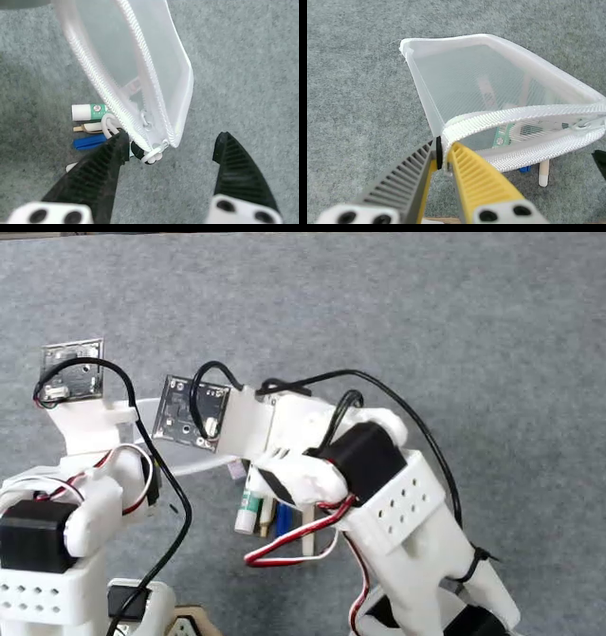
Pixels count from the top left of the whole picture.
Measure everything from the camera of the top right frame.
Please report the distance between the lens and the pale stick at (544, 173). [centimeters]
28.3 cm.
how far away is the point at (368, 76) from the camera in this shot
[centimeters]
27.5 cm.
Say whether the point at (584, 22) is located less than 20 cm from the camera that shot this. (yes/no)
No.
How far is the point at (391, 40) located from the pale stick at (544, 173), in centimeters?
26.9 cm.
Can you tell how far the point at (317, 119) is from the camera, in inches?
10.4 in.
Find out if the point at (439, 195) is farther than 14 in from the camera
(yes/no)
No.
